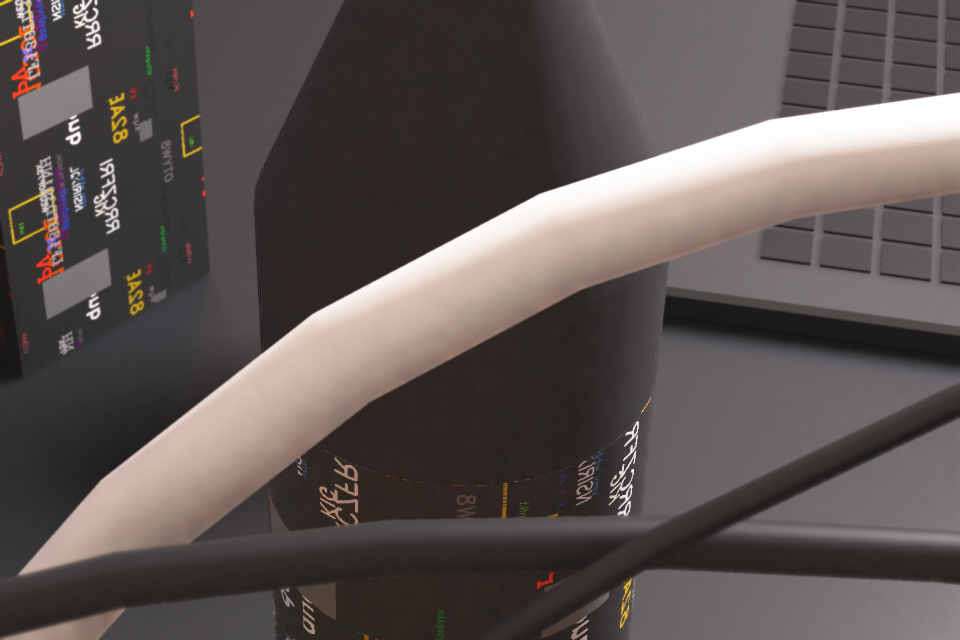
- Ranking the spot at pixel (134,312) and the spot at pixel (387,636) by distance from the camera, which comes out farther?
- The farther one is the spot at pixel (134,312).
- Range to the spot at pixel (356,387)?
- Roughly 20.9 centimetres.
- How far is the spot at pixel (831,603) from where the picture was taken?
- Depth: 54.6 centimetres.
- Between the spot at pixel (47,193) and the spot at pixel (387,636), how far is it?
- Best guess: 24.4 centimetres.
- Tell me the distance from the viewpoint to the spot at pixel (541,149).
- That's 33.2 centimetres.
